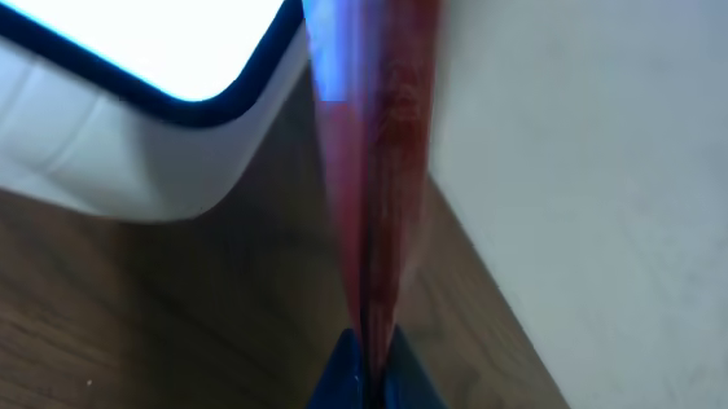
camera to the surface at <437, 298> distance pls
28.3 cm.
camera to the surface at <470, 360> distance pls
32.4 cm.
camera to the surface at <169, 211> distance pls
10.6 cm.
camera to the surface at <538, 108> distance pls
19.7 cm.
